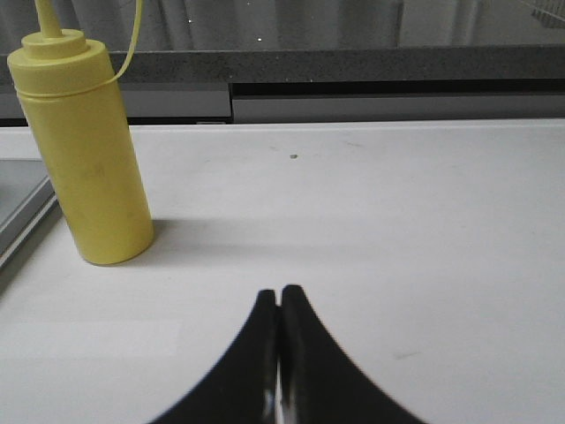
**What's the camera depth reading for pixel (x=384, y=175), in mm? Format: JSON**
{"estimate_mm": 460}

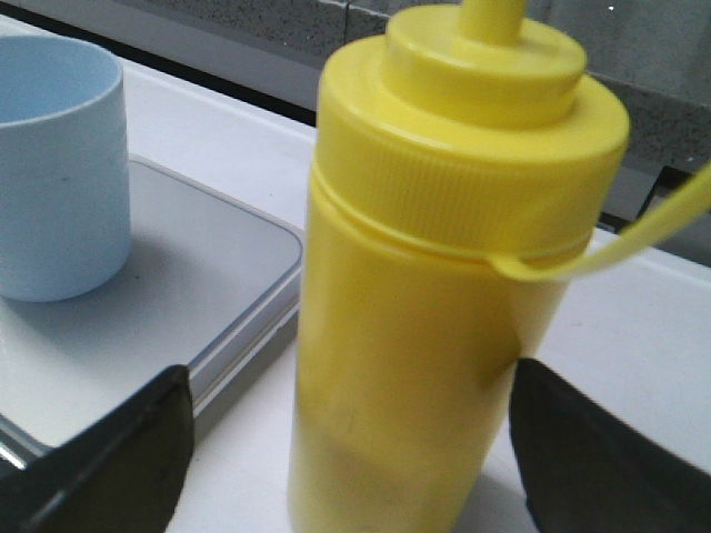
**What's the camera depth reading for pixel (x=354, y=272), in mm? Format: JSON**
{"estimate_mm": 105}

